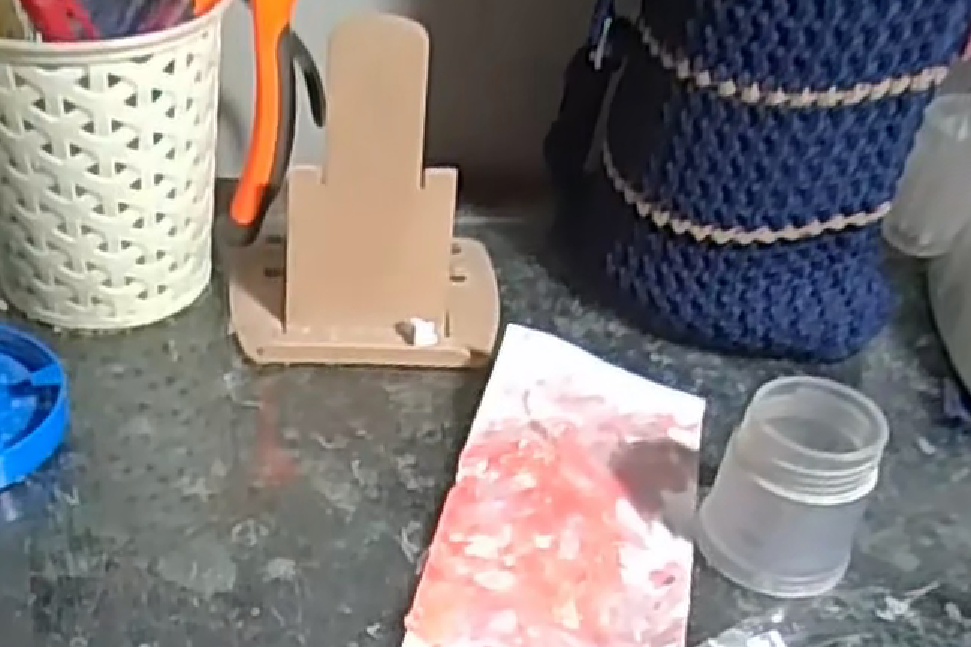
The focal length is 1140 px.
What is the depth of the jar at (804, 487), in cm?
33.2
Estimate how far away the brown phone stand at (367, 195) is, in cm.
40.9
